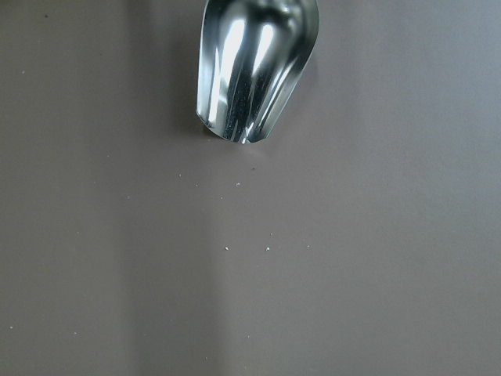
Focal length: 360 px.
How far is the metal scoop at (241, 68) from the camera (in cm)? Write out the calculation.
Actual size ≈ 9.0 cm
Opposite edges: (198, 66), (301, 73)
Size in pixels = √((301 − 198)² + (73 − 66)²) = 103 px
Depth = focal length × actual size / size in pixels = 360 × 9.0 / 103 = 31.5 cm
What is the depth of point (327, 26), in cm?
33.5
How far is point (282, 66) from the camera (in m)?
0.315
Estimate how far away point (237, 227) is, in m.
0.346
